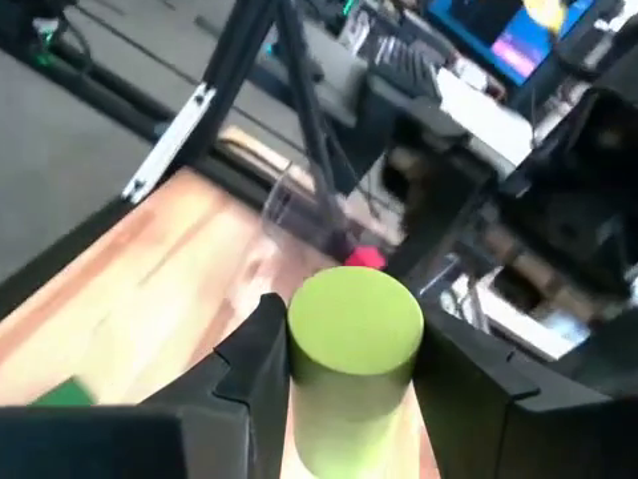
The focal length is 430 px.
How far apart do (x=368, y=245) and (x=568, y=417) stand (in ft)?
1.761

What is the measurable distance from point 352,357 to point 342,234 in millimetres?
474

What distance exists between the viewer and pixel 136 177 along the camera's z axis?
45.3 cm

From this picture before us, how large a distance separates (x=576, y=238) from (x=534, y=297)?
32 mm

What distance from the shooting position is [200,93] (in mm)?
482

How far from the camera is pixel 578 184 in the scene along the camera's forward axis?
177mm

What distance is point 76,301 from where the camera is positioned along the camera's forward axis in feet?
1.100

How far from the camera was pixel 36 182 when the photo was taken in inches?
56.90

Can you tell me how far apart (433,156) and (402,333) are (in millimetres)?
116

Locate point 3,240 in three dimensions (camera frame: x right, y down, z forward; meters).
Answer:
(-0.918, 0.001, 1.232)

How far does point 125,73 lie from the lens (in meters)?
2.221

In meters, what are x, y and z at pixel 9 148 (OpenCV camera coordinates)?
(-1.090, -0.322, 1.495)

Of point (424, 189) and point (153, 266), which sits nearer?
point (424, 189)

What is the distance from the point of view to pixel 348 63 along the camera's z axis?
3.420ft

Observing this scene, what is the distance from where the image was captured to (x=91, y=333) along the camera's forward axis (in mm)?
324

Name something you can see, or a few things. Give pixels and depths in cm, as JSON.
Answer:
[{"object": "yellow-green cylinder", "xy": [355, 323], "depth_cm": 9.3}]

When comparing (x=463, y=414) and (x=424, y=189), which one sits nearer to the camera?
(x=463, y=414)

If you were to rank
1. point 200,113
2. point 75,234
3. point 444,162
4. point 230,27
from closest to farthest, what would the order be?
1. point 444,162
2. point 75,234
3. point 230,27
4. point 200,113
